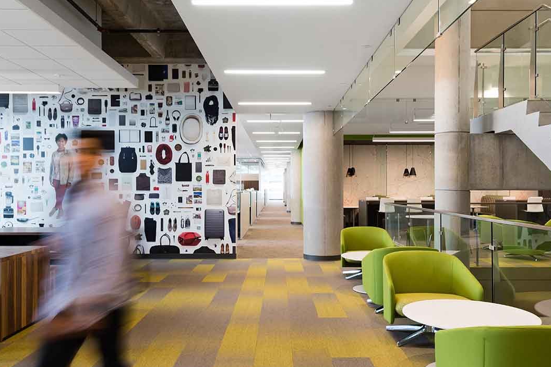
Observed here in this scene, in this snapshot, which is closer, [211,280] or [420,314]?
[420,314]

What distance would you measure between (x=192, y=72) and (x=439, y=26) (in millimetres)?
6490

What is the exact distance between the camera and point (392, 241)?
723 cm

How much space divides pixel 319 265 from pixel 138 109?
4482 mm

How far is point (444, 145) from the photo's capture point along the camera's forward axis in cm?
657

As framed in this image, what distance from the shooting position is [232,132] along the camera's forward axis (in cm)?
953

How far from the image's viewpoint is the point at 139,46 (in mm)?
8889

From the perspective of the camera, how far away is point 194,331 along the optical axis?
4.83m

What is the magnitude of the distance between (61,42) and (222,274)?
13.4 feet

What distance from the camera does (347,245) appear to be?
24.1ft

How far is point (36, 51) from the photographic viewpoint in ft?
19.7

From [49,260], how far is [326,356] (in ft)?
10.5

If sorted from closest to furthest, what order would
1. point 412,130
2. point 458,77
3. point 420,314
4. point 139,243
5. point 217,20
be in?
point 420,314 < point 217,20 < point 458,77 < point 139,243 < point 412,130

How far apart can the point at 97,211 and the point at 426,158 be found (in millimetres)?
16951

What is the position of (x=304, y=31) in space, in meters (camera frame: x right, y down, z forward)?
(0.28, -1.48, 4.85)

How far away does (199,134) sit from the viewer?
31.1 feet

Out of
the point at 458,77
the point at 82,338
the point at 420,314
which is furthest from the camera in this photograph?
the point at 458,77

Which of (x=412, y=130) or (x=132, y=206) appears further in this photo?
(x=412, y=130)

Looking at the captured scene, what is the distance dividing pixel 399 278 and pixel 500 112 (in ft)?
11.3

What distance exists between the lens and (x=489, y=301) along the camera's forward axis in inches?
178

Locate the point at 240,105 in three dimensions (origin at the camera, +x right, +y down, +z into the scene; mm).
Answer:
(-628, -1420, 9008)

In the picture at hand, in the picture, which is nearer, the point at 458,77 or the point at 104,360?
the point at 104,360

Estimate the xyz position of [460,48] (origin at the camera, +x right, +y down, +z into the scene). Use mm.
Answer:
(2398, -1754, 6448)
